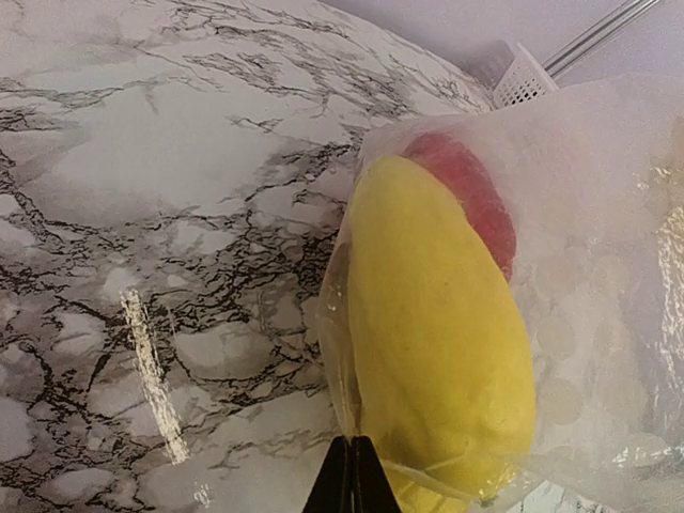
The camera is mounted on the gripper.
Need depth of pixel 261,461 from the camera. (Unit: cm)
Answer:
About 11.9 cm from the camera.
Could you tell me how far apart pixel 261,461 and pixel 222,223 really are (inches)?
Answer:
Somewhere around 3.9 in.
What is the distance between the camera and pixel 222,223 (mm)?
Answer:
Estimated at 153 mm.
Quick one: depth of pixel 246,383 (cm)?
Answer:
Roughly 13.0 cm from the viewpoint.
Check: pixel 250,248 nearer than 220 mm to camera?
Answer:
yes
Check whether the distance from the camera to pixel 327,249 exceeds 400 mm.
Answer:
no
